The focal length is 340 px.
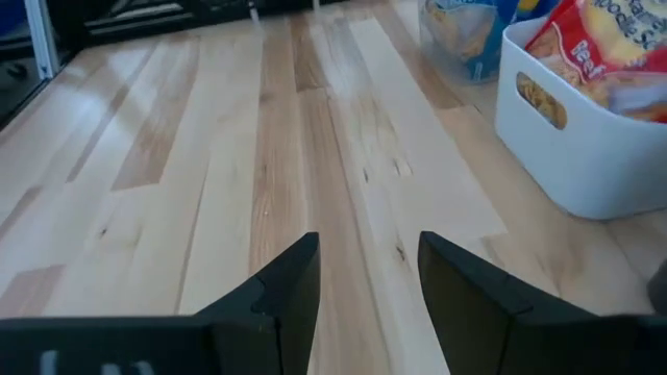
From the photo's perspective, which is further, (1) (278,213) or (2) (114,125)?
(2) (114,125)

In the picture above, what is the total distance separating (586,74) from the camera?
201mm

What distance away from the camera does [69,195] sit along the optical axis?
30.2 centimetres

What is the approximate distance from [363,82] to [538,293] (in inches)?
14.30

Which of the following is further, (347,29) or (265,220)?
(347,29)

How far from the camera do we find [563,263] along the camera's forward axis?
0.684ft

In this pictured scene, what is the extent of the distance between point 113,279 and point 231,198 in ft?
0.331

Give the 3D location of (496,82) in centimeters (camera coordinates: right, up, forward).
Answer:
(17.2, 11.6, 36.4)

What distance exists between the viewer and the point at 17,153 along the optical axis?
0.357m

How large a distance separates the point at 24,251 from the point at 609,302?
0.407 m

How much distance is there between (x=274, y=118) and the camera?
1.188 feet

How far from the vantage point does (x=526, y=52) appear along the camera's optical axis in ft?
0.825

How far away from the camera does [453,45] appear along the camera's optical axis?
1.113ft

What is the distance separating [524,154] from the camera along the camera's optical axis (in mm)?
259

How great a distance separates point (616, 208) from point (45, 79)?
699 millimetres

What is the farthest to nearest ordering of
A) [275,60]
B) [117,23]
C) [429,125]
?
[117,23]
[275,60]
[429,125]

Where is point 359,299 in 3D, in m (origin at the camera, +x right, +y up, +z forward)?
(0.012, -0.068, 0.206)

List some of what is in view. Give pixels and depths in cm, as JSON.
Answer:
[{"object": "white bin", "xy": [584, 156], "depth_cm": 19.8}]
